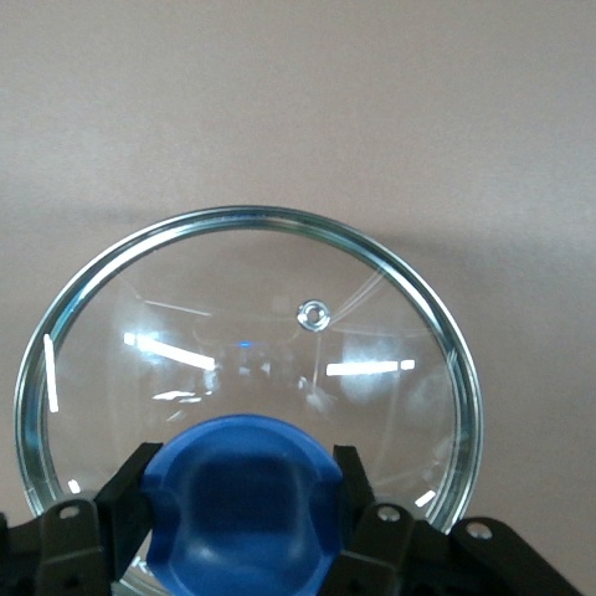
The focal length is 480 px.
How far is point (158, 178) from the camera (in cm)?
28.5
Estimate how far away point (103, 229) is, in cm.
29.0
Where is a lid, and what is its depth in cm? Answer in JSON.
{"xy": [268, 311], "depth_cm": 28.3}
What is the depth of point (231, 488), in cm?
13.7
